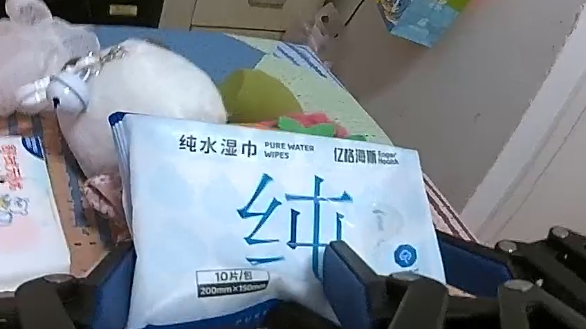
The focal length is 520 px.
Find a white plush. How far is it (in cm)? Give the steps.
Pixel: (154, 81)
Opposite edges: (62, 133), (201, 69)
Size in the image = √((201 − 62)² + (133 − 69)²) = 153 px
Actual size ≈ 6.8 cm
Depth = focal length × actual size / size in the image = 520 × 6.8 / 153 = 23.1 cm
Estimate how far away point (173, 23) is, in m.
1.15
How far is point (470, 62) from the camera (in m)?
0.83
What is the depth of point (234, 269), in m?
0.15
